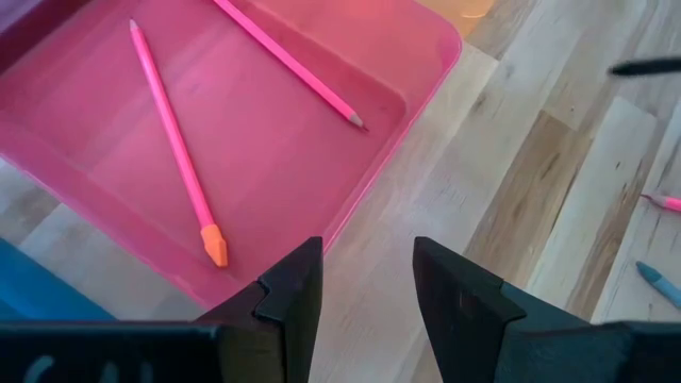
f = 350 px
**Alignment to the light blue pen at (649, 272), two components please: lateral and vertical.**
18.9 centimetres to the right / 6.8 centimetres down

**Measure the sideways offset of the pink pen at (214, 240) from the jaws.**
8.5 centimetres to the left

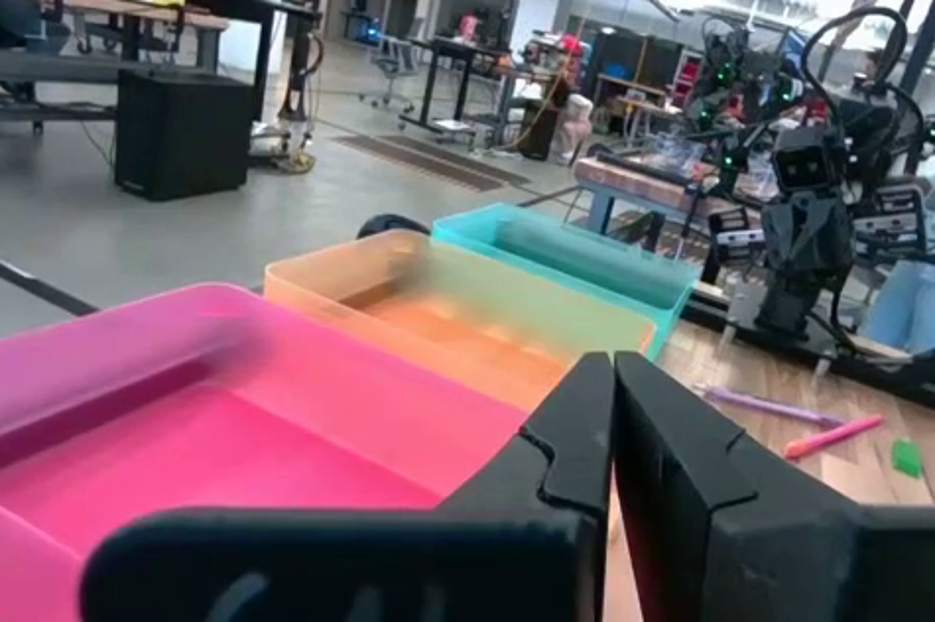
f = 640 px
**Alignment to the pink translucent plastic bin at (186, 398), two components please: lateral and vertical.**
24.0 centimetres to the left / 14.7 centimetres down

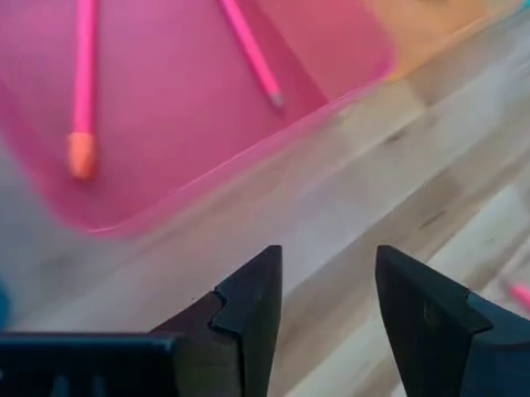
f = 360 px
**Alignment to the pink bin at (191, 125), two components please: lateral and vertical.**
7.9 centimetres to the left / 2.5 centimetres up

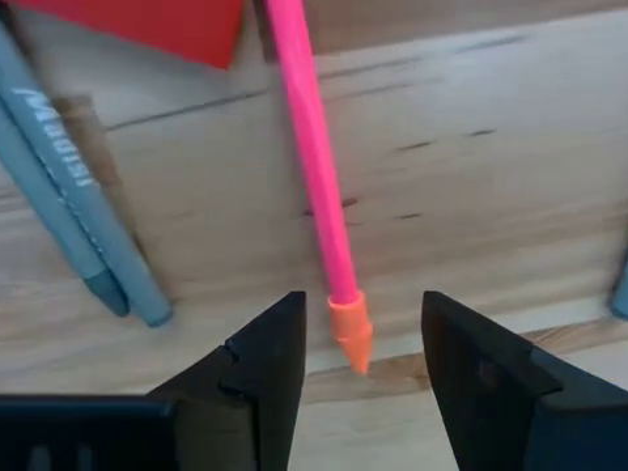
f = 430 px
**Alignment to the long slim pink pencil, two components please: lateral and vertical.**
0.6 centimetres to the left / 0.0 centimetres up

